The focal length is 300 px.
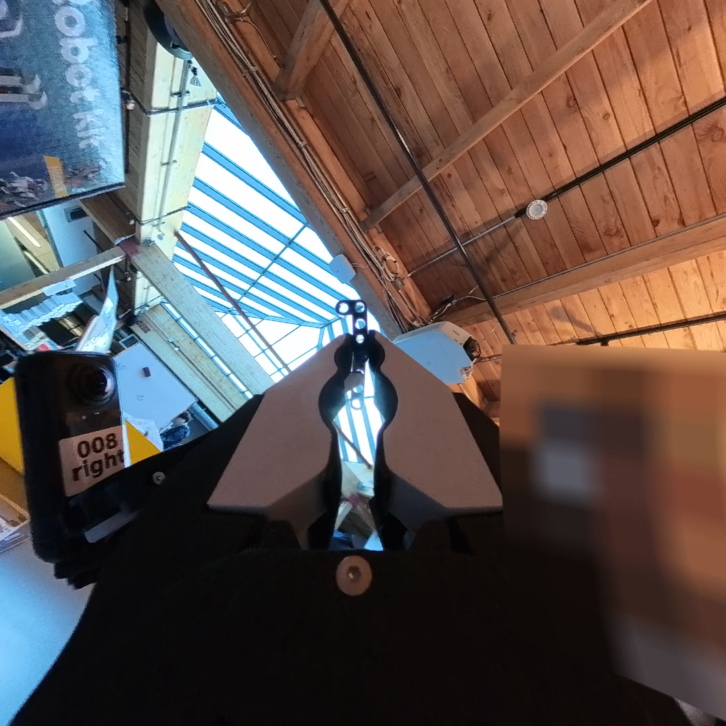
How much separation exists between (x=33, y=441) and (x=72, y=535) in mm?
53

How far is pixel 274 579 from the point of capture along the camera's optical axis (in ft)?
0.163

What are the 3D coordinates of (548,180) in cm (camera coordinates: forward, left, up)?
(210.3, -128.1, 126.2)

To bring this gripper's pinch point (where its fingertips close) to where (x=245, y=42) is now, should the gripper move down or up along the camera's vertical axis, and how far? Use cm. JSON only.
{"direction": "up", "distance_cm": 260.4}

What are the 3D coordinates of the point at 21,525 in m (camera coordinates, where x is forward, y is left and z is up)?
(0.243, 0.272, -0.129)

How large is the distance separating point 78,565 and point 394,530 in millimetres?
180

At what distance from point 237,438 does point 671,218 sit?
9.209 ft

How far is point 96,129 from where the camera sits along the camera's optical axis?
0.203 m

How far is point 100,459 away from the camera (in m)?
0.177

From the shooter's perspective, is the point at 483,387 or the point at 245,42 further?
the point at 483,387

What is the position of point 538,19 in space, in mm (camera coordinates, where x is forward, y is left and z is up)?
(1699, -979, 1918)

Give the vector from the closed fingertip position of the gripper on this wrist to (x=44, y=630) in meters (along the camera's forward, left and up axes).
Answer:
(0.019, 0.179, -0.165)

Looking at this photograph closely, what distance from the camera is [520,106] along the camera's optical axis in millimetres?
1835

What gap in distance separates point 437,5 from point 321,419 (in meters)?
2.906

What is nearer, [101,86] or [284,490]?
[284,490]

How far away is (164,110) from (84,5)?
15.940 ft

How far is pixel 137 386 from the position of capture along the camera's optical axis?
3.326 m

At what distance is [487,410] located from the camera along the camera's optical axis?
3613 mm

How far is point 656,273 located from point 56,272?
7497 millimetres

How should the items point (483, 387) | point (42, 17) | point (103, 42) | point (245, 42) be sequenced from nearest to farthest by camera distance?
point (42, 17), point (103, 42), point (245, 42), point (483, 387)

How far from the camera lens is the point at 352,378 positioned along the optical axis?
130 millimetres

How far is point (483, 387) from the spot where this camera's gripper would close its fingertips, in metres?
3.784

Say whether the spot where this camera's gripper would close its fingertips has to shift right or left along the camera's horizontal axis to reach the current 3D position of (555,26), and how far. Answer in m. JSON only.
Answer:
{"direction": "right", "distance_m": 1.063}

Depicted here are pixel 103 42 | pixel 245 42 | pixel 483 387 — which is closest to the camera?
pixel 103 42

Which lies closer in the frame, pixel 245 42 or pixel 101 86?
pixel 101 86

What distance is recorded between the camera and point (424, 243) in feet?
9.578

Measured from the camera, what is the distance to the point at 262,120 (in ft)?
8.069
